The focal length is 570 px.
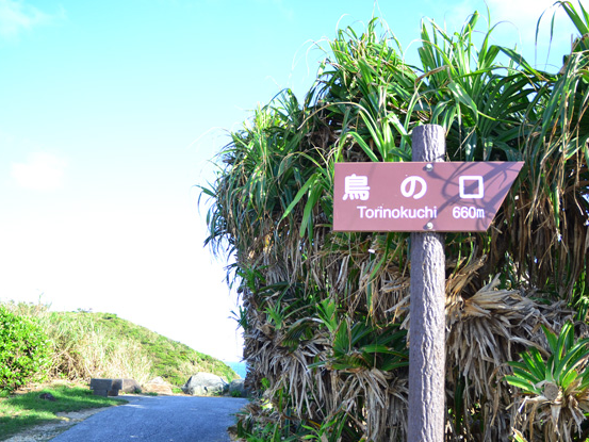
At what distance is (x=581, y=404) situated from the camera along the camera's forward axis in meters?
3.01

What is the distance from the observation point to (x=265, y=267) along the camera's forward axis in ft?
17.4

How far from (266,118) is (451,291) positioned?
3.25 m

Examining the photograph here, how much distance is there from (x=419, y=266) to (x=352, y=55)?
2157mm

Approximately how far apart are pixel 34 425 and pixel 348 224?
21.5ft

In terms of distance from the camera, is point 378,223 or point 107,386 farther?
point 107,386

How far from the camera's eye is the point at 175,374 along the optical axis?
58.7 ft

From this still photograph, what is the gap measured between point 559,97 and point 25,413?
8032mm

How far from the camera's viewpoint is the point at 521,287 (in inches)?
158

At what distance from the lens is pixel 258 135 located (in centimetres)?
504

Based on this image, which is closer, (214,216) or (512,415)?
(512,415)

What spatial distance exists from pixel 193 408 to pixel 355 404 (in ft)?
19.2

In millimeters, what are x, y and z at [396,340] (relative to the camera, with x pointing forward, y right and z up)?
(3940, 714, -831)

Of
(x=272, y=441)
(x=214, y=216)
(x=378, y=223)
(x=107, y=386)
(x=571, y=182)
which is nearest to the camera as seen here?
(x=378, y=223)

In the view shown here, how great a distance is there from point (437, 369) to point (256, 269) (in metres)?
2.72

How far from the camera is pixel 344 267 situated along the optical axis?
409 cm

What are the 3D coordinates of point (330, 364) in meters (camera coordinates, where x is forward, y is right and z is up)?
(3.86, 0.25, -0.98)

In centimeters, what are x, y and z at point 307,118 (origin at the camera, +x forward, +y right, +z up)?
(429, 10, 77)

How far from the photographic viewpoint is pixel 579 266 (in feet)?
12.1

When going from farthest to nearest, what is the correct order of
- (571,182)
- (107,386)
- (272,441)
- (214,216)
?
(107,386) > (214,216) > (272,441) > (571,182)

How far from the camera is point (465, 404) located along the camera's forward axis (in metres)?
3.64

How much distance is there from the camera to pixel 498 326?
3.37 meters

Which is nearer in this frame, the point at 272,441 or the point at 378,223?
the point at 378,223
